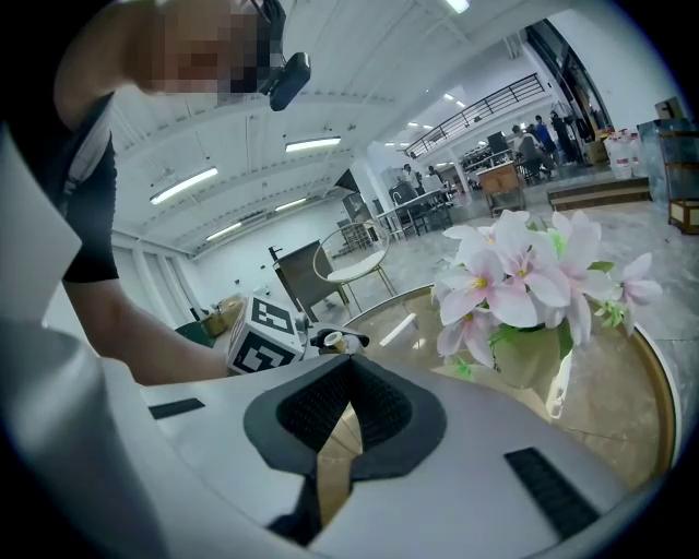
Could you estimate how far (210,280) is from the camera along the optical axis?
14.291 feet

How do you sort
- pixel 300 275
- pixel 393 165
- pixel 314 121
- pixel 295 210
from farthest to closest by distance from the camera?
pixel 295 210 → pixel 393 165 → pixel 314 121 → pixel 300 275

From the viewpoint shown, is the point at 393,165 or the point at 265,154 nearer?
the point at 265,154

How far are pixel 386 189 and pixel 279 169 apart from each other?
272.5 cm

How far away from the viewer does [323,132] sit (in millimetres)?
2854

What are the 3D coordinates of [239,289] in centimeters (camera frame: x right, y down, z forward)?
(-346.8, 51.8, 457.4)

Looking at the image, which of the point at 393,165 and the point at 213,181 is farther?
the point at 393,165

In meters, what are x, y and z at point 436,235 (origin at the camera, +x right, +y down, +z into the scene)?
(1.601, -0.712, 2.833)

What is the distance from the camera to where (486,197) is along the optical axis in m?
2.093

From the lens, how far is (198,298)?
4.237 meters

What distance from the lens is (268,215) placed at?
15.064ft

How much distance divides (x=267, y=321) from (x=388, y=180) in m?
4.966

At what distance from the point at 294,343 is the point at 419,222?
4251 millimetres

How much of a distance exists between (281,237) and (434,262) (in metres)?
4.382

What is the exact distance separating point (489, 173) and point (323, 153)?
3730mm

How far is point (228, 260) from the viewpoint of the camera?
447.7 centimetres

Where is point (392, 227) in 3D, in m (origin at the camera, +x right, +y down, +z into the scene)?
(1.127, -1.229, 4.254)

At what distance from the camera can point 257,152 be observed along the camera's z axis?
8.201ft

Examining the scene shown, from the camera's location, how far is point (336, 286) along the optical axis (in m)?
1.817

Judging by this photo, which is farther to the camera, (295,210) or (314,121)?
(295,210)

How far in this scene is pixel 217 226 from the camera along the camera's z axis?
4.087 meters

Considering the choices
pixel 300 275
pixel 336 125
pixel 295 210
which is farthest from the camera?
pixel 295 210

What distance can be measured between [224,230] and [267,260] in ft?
5.543
